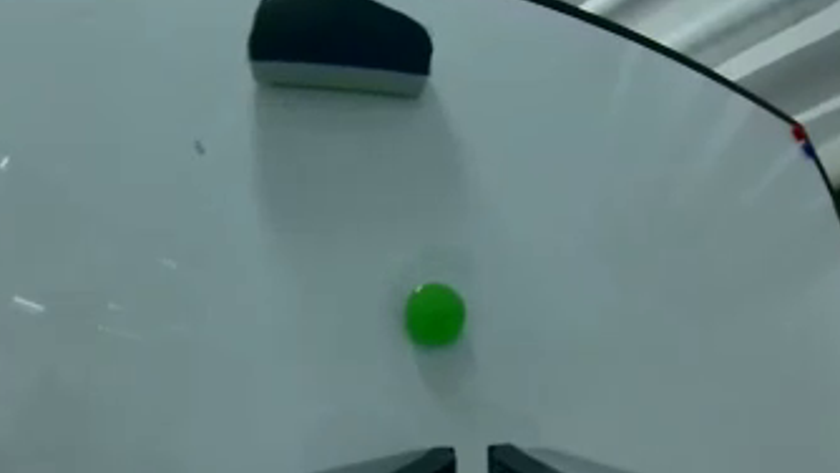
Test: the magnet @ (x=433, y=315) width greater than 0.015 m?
yes
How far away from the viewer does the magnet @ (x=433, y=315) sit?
~0.176 m
